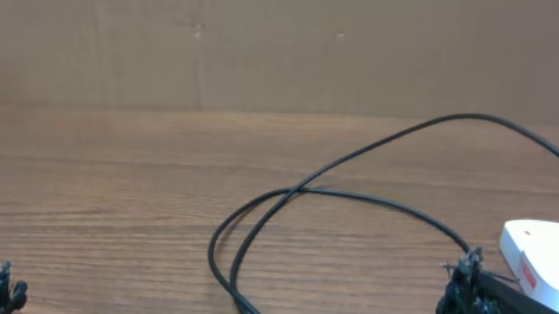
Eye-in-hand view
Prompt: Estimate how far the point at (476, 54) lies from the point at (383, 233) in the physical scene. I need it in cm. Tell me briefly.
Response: Going straight from the point at (383, 233) to the point at (476, 54) covers 30.4 centimetres.

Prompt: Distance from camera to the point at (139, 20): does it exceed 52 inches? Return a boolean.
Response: false

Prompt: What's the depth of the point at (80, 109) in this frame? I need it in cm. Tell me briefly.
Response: The camera sees the point at (80, 109) at a depth of 64.9 centimetres.

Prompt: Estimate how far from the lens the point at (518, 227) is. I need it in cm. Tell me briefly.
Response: The point at (518, 227) is at a depth of 36.7 centimetres.

